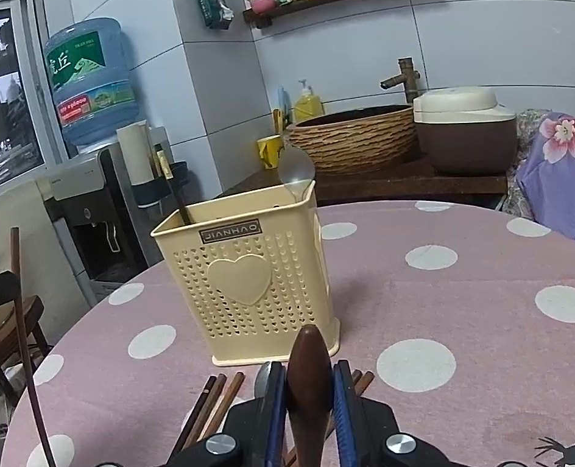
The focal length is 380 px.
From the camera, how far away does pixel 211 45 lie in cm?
107.9

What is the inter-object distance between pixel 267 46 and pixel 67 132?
0.763m

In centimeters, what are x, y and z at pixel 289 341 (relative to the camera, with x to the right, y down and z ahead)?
(0.2, 10.1, 34.1)

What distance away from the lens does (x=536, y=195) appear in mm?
649

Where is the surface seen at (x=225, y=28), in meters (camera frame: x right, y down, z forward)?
(-0.212, -0.685, 1.100)

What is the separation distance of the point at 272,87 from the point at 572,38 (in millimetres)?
1080

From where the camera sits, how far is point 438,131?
0.722 meters

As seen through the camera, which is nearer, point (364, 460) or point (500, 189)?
point (364, 460)

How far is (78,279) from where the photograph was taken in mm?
1165

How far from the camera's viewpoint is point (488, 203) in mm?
768

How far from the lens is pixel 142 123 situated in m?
0.933

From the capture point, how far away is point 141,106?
3.701 ft

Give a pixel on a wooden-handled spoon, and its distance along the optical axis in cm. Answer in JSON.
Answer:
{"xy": [309, 402], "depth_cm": 10.0}

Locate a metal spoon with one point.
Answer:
(264, 381)

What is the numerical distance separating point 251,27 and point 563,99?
3.670ft

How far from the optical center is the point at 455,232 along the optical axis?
0.512m

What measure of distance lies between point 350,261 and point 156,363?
28.6cm

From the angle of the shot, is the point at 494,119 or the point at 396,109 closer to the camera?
the point at 494,119

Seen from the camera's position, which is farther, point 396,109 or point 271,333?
point 396,109

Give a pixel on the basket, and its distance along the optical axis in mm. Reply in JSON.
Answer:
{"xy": [248, 287], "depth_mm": 320}
